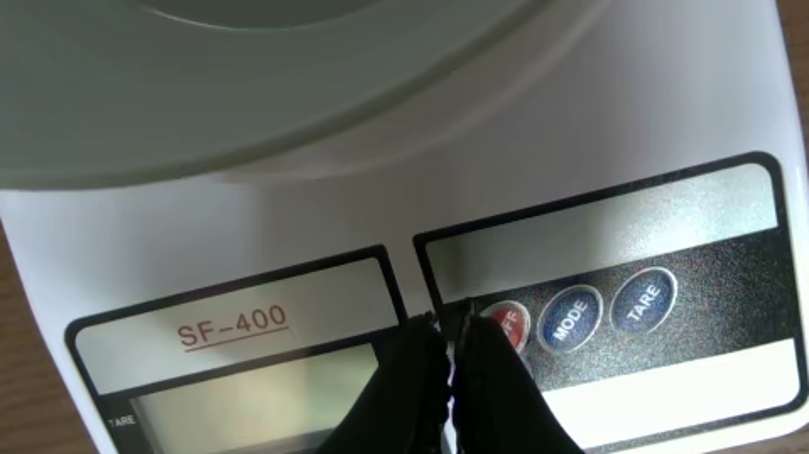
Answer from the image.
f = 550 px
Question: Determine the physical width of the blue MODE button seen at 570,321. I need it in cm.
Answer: 1.5 cm

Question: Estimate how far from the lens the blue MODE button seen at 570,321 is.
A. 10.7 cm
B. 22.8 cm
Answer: A

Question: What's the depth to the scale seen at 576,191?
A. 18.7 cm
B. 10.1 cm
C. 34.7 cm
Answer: B

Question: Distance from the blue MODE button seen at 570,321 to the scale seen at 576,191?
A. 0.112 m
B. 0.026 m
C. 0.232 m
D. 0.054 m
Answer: B

